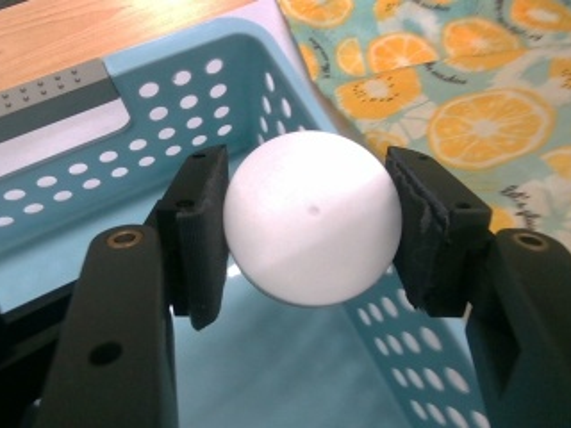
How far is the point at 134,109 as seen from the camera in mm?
167

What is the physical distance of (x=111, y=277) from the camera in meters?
0.064

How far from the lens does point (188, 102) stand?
0.179 meters

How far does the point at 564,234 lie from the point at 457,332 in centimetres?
7.3

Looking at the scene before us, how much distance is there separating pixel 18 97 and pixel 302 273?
13.0cm

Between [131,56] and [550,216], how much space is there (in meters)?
0.177

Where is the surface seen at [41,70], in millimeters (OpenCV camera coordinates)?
(-169, -100, 265)

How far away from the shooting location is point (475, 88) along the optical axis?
19.3 cm

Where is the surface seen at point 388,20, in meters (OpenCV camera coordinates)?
(0.071, -0.134, 0.268)

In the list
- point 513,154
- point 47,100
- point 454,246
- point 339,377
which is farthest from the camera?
point 339,377

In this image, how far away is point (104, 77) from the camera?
0.146 meters

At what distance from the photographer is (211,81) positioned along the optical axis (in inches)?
6.86

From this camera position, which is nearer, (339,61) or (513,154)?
(513,154)

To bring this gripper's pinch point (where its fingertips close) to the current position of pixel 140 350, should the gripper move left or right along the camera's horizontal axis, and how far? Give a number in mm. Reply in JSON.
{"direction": "left", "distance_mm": 23}

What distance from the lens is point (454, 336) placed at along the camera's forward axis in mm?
115

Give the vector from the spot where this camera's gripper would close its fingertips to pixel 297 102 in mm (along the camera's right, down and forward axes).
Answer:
(1, -39, 45)

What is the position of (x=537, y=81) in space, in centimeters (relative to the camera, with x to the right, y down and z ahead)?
(11.5, -6.1, 17.7)

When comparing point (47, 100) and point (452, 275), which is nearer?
point (452, 275)

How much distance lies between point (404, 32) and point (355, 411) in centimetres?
23.8

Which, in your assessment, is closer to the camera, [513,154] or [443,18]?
[513,154]

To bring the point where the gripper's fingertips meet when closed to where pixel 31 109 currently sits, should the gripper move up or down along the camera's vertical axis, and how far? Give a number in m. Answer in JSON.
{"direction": "up", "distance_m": 0.034}

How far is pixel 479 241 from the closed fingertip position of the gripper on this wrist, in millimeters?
48

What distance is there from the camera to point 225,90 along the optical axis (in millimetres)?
183

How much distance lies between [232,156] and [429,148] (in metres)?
0.109

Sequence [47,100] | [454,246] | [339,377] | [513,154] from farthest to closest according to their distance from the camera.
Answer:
[339,377] > [513,154] > [47,100] > [454,246]

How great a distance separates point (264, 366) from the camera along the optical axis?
0.187 metres
